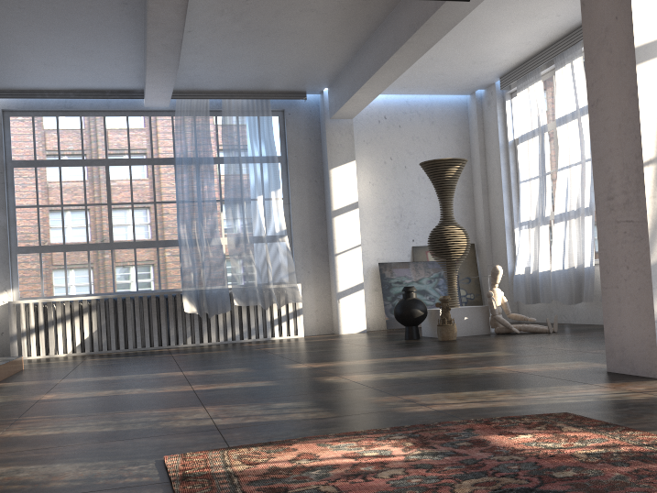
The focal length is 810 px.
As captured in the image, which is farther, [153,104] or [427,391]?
[153,104]

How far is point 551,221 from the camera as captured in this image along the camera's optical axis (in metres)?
12.2

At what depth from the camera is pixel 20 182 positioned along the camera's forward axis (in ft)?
41.1

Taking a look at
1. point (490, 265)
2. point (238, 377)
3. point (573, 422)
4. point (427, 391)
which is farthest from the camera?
point (490, 265)

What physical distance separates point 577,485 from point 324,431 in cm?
159

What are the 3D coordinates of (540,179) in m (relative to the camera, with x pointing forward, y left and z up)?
(12.02, -3.17, 1.01)

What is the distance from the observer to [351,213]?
13.3m

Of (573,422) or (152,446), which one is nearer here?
(573,422)

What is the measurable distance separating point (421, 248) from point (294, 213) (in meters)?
2.26

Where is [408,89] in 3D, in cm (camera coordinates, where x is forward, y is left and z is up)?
(1351, -132, 261)

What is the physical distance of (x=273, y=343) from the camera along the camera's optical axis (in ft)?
38.8

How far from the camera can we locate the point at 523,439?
312cm

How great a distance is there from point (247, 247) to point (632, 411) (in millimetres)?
9503

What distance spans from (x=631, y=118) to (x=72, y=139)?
32.0 feet

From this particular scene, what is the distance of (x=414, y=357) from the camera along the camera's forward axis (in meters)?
7.51

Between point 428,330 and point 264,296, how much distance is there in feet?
9.37

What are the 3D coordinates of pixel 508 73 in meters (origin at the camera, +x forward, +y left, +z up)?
(12.80, -2.84, 2.73)

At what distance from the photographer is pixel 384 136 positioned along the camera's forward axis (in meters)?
13.9

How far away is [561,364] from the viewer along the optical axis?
5988 millimetres

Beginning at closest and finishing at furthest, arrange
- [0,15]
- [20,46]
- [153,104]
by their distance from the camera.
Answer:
1. [0,15]
2. [20,46]
3. [153,104]

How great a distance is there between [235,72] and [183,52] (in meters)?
1.20

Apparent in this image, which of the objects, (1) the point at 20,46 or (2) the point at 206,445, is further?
(1) the point at 20,46

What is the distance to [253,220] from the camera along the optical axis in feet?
42.7
